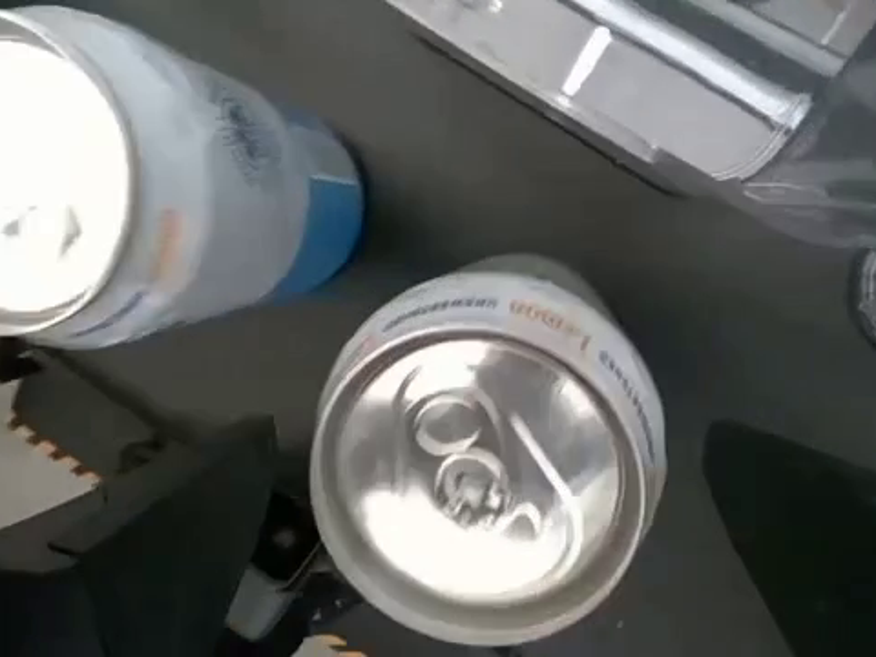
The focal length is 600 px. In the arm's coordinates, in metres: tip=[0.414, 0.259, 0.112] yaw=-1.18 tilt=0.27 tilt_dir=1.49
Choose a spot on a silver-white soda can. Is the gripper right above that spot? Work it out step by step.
Silver-white soda can: pixel (479, 479)
Going straight down, the gripper lands at: (493, 432)
Offset right in the picture ≈ 0.000 m
Offset up in the picture ≈ -0.002 m
Picture right, in the arm's axes = (cos(yaw), sin(yaw)) = (cos(-1.18), sin(-1.18)) = (0.381, -0.925)
Picture up, in the arm's axes = (-sin(yaw), cos(yaw)) = (0.925, 0.381)
Move = offset right * picture right + offset up * picture up = 0.000 * (0.381, -0.925) + (-0.002) * (0.925, 0.381) = (-0.002, -0.001) m
Goal = tip + move = (0.414, 0.259) + (-0.002, -0.001) = (0.412, 0.258) m
Length of the move = sqrt((-0.002)^2 + (-0.001)^2) = 0.002 m
Lined up (within 0.02 m)? 0.002 < 0.02, so yes
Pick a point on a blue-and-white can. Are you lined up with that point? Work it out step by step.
Blue-and-white can: pixel (24, 174)
Going straight down, the gripper lands at: (493, 432)
Offset right in the picture ≈ -0.080 m
Offset up in the picture ≈ 0.046 m
Picture right, in the arm's axes = (cos(yaw), sin(yaw)) = (cos(-1.18), sin(-1.18)) = (0.381, -0.925)
Picture up, in the arm's axes = (-sin(yaw), cos(yaw)) = (0.925, 0.381)
Move = offset right * picture right + offset up * picture up = -0.080 * (0.381, -0.925) + 0.046 * (0.925, 0.381) = (0.012, 0.092) m
Goal = tip + move = (0.414, 0.259) + (0.012, 0.092) = (0.426, 0.351) m
Length of the move = sqrt(0.012^2 + 0.092^2) = 0.093 m
Lined up (within 0.02 m)? 0.093 >= 0.02, so no
